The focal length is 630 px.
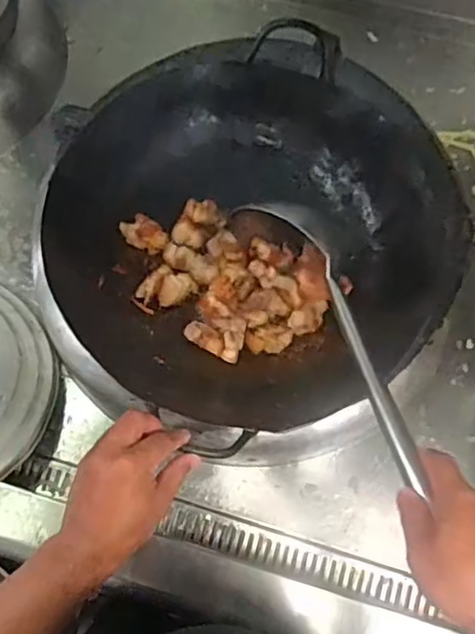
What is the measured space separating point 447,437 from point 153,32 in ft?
2.346

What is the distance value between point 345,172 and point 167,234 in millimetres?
230

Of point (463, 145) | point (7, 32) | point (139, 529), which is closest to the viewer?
point (139, 529)

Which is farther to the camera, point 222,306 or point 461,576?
point 222,306

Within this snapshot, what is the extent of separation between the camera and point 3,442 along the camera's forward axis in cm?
69.3

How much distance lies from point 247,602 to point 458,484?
1.005ft

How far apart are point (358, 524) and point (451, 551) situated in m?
0.352

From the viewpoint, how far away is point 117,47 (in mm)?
962

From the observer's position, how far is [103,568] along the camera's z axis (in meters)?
0.484

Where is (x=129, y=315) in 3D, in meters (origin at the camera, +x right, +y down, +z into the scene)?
(-0.126, -0.001, 0.722)

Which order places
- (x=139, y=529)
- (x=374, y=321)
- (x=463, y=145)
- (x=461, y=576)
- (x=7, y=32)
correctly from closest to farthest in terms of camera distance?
1. (x=461, y=576)
2. (x=139, y=529)
3. (x=374, y=321)
4. (x=7, y=32)
5. (x=463, y=145)

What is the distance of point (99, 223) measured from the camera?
74.6 centimetres

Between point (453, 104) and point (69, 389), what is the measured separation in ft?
2.248

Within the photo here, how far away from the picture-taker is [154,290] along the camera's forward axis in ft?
2.446

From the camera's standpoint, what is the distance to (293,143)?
0.815 meters

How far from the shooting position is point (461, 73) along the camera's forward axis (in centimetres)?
100.8

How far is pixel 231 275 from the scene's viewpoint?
2.529ft

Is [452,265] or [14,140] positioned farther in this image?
[14,140]

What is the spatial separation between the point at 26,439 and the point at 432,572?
0.468 m

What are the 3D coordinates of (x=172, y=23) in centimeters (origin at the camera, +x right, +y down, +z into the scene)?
(-10.2, -43.8, 99.0)

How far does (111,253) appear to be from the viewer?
2.475 ft

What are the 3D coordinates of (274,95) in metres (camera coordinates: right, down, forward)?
(0.041, -0.265, 0.803)
